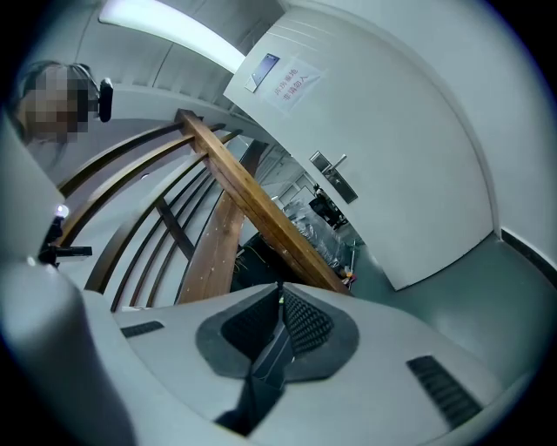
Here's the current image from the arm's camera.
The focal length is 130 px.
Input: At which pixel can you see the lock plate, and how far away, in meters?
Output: x=335, y=181, 0.673 m
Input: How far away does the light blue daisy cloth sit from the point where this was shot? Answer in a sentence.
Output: I don't see a light blue daisy cloth.
